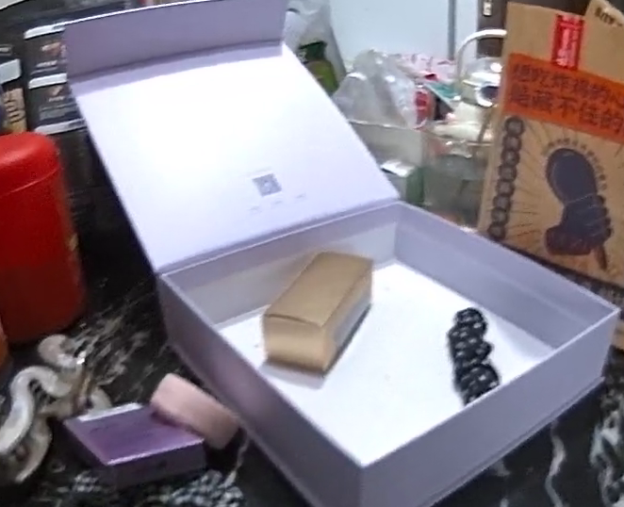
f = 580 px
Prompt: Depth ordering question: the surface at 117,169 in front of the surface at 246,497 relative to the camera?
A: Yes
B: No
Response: B: No

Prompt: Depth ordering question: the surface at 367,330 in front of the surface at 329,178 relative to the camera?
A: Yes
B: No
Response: A: Yes

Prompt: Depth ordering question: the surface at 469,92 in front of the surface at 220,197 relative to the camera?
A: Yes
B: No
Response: B: No

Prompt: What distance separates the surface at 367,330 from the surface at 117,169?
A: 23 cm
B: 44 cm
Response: A: 23 cm

